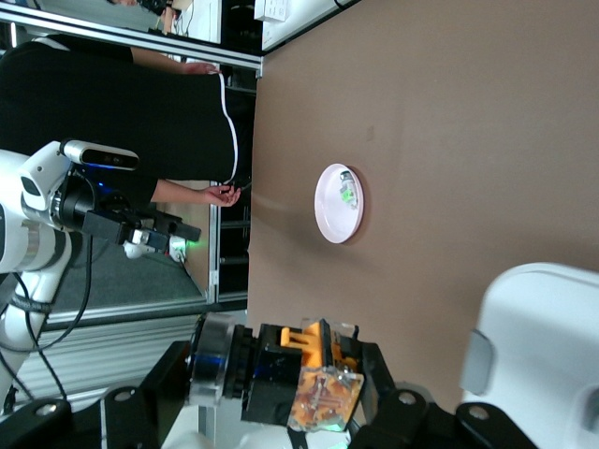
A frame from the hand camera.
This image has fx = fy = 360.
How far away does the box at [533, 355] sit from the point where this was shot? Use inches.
12.6 inches
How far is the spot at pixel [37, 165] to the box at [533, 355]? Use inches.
22.8 inches
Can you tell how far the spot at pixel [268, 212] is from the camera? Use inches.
48.4 inches
